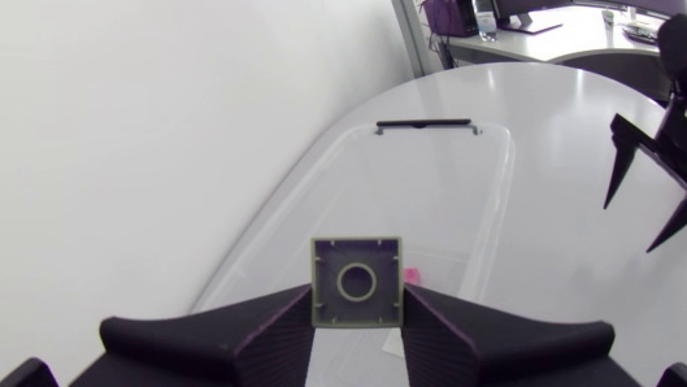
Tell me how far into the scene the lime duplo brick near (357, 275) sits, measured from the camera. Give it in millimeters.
Around 102 millimeters
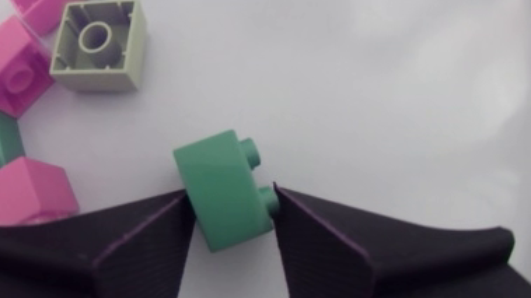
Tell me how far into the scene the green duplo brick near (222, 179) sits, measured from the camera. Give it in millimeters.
Around 86 millimeters
